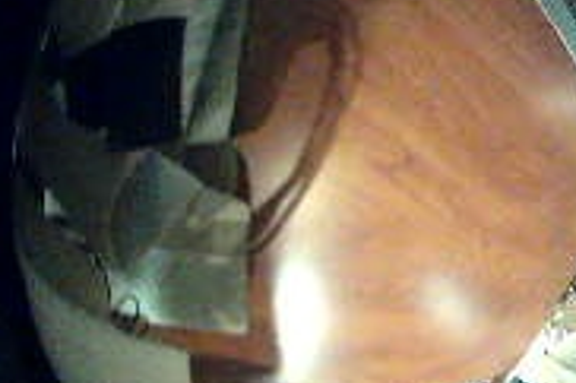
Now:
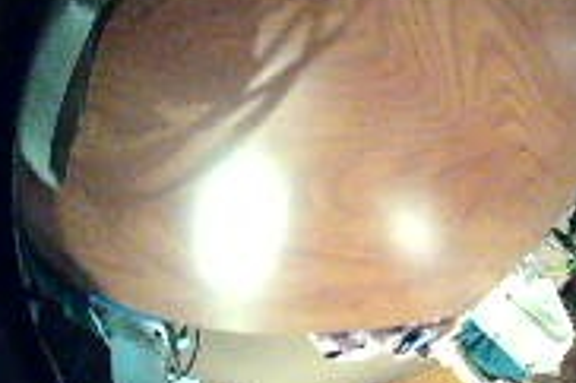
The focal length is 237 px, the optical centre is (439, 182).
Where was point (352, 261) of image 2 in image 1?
[449, 351]
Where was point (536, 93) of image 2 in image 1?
[523, 256]
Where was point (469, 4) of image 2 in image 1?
[488, 249]
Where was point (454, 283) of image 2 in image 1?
[498, 351]
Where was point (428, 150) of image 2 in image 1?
[479, 300]
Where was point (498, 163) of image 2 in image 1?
[511, 290]
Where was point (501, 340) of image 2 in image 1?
out of view
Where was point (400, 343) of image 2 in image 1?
out of view
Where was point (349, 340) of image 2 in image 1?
out of view
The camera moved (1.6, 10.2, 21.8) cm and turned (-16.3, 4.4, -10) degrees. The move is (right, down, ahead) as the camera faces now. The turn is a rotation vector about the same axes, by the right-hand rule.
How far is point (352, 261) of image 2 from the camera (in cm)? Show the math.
Same point in image 1: (449, 351)
Lens distortion: too large to triangulate
Depth ≈ 17.0 cm
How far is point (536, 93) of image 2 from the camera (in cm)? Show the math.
Same point in image 1: (523, 256)
Lens distortion: too large to triangulate
Depth ≈ 17.4 cm
